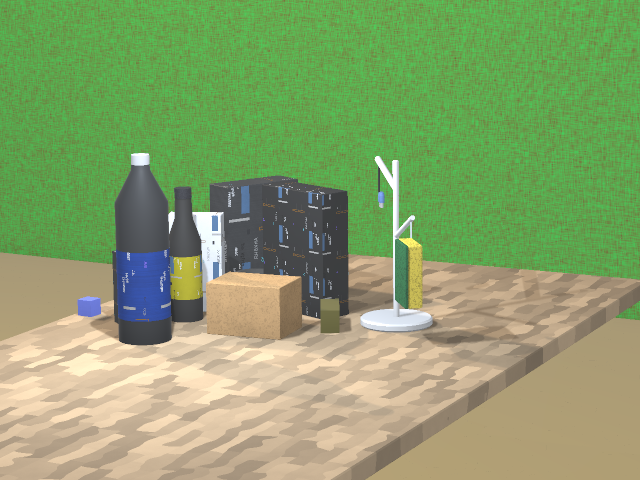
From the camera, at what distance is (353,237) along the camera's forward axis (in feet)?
22.406

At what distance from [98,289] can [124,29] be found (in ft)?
3.219

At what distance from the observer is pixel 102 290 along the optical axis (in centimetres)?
690.3

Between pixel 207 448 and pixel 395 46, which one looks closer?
pixel 207 448

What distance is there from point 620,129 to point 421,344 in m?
3.243

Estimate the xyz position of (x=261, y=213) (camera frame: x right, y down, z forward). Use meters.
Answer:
(-0.108, -0.049, 3.582)

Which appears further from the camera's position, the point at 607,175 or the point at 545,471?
the point at 607,175

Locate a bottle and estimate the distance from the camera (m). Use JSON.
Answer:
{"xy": [143, 258], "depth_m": 3.170}

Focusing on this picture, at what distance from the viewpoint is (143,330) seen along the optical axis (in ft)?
10.476

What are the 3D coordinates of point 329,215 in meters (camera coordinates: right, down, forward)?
(0.016, -0.042, 3.338)

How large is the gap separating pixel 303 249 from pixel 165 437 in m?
0.766

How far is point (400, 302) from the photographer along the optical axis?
3.183 meters

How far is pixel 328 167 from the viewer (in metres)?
6.830

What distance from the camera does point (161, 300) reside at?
3.197 meters

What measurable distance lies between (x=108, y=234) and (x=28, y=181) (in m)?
0.409

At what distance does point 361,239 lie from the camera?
681.5cm

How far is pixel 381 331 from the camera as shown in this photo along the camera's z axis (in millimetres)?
3272

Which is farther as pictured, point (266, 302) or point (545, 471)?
point (545, 471)
